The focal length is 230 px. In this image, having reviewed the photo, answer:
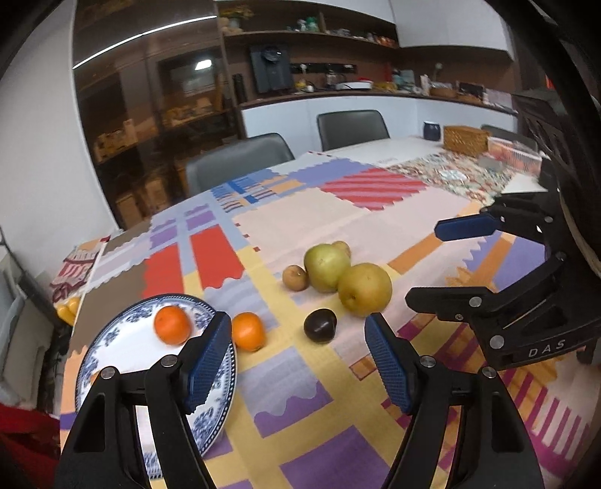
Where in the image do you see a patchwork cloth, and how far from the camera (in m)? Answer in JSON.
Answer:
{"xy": [301, 406], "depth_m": 0.146}

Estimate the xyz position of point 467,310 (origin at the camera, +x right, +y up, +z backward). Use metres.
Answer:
(0.084, -0.027, -0.090)

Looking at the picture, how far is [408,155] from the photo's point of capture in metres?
0.622

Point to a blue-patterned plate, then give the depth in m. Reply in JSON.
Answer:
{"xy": [113, 350], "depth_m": 0.193}

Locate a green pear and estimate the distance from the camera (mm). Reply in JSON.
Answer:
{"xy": [325, 267], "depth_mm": 210}

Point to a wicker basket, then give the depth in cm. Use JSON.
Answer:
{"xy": [466, 138], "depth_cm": 58.0}

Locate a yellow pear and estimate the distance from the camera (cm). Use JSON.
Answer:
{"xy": [364, 289], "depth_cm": 17.9}

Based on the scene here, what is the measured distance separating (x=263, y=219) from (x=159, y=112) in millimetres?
1084

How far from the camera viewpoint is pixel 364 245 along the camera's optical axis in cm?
28.8

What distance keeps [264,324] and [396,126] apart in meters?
1.840

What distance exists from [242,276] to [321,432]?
0.201m

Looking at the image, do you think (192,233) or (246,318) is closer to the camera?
(246,318)

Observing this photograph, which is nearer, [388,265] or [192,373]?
[192,373]

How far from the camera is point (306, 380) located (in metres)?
0.163

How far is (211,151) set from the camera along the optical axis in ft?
2.132

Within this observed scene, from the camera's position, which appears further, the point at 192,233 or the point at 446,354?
the point at 192,233

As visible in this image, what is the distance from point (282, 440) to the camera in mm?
125

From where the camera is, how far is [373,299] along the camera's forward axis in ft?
0.583

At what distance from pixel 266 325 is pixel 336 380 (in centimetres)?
8.6

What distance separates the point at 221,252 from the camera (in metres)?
0.332

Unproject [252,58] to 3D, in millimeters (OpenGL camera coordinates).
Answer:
(-297, 1299, -1090)

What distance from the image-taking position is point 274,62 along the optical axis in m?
1.150

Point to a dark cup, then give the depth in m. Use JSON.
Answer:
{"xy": [432, 131], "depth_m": 0.786}
